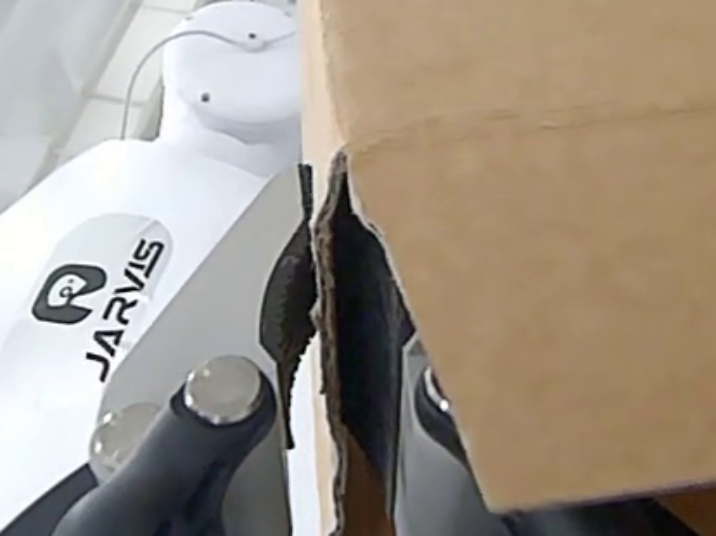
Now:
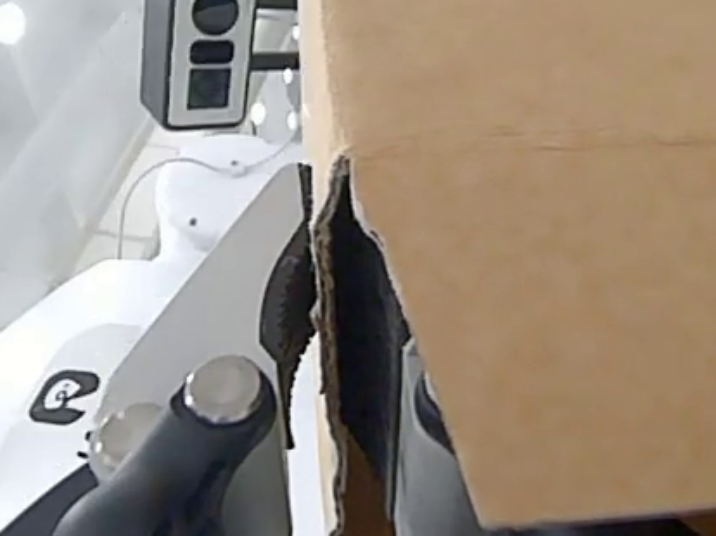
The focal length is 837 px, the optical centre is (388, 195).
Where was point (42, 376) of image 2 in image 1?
[44, 269]
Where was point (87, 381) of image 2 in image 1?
[93, 276]
